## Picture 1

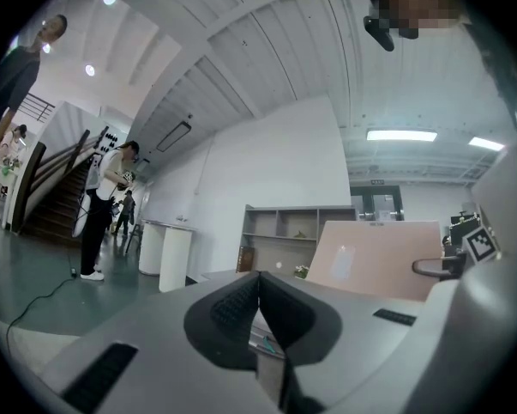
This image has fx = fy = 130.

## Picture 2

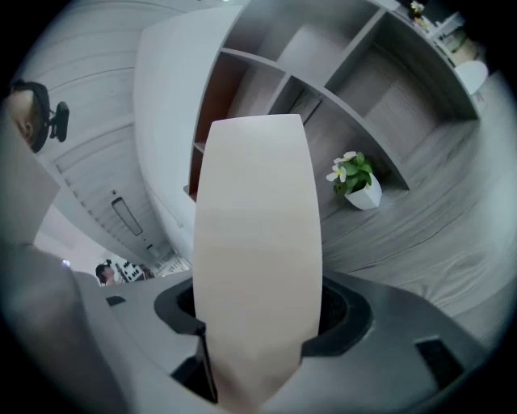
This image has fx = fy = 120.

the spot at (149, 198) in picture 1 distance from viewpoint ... 3.35m
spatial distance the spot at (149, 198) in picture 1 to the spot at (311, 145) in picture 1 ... 4.51m
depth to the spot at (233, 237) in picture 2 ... 0.06m
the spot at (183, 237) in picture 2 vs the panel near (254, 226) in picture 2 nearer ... the panel near (254, 226) in picture 2
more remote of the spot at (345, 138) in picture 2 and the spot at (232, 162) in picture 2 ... the spot at (345, 138) in picture 2
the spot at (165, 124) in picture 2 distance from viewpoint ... 0.63m
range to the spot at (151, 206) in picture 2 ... 2.24m
